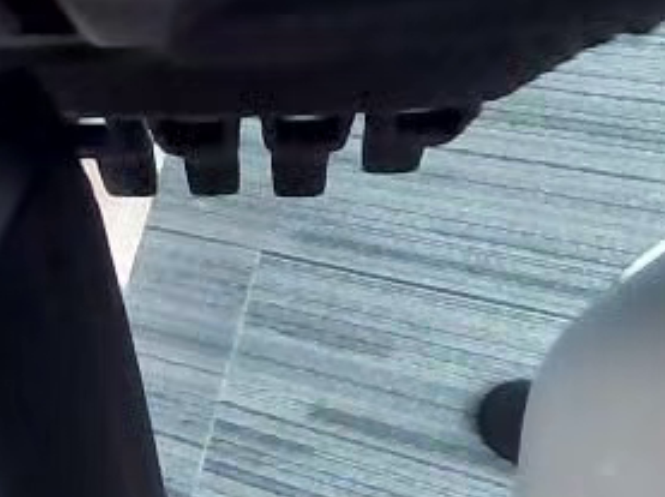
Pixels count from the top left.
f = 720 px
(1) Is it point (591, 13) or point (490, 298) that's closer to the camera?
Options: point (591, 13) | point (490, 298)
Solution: point (591, 13)
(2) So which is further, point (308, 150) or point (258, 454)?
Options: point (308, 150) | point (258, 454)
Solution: point (258, 454)
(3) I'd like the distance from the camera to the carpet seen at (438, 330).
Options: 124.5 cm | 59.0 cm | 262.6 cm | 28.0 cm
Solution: 59.0 cm
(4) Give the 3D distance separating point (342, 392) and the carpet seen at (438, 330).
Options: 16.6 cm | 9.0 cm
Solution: 9.0 cm
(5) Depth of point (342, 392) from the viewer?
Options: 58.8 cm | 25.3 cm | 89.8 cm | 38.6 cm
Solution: 58.8 cm
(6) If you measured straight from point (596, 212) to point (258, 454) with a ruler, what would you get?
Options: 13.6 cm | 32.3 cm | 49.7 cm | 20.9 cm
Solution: 32.3 cm
